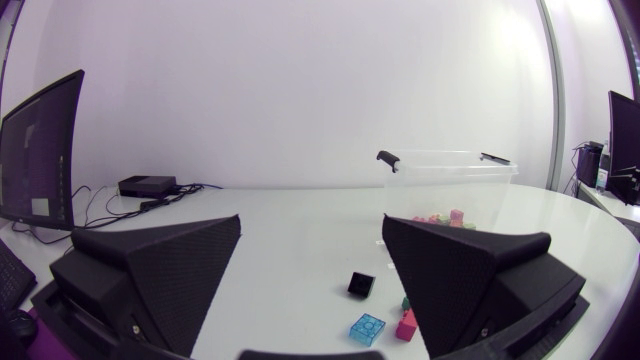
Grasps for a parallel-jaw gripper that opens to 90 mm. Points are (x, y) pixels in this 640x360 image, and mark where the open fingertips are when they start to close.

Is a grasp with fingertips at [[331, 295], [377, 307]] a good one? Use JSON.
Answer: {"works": false, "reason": "misses"}

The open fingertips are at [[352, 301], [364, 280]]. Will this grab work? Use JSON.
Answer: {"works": true}

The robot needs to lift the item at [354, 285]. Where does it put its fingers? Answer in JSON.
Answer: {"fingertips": [[339, 283], [382, 294]]}

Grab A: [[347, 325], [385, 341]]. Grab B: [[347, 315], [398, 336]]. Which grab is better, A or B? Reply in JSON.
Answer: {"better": "A", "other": "blocked"}

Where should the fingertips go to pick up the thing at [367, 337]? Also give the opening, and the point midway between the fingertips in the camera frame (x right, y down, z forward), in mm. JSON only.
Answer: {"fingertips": [[350, 322], [386, 340]], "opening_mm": 54, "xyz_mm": [70, 206, 215]}

